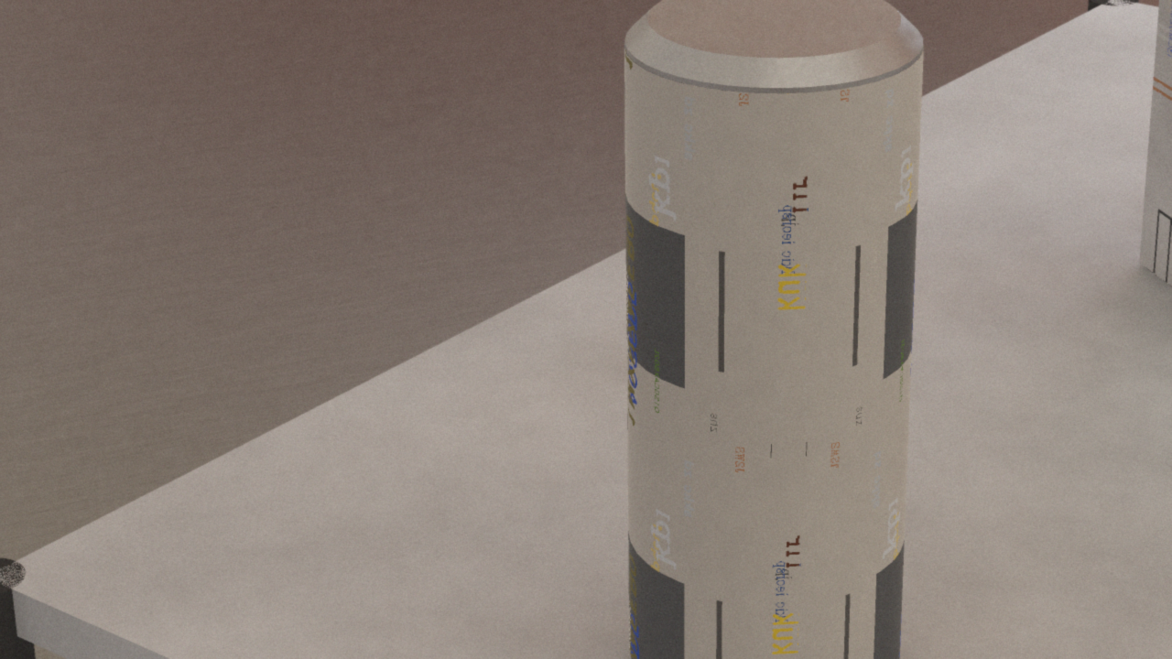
depth check: point 445,325 beyond point 1105,31? Return a boolean. true
Point 522,180 — depth? [feet] A rough figure will do. Number only. 7
Tell me the distance from the camera to point 1099,285. [feet] A rough figure will do. Number only. 2
Point 850,482 and point 620,206: which is further from the camera? point 620,206
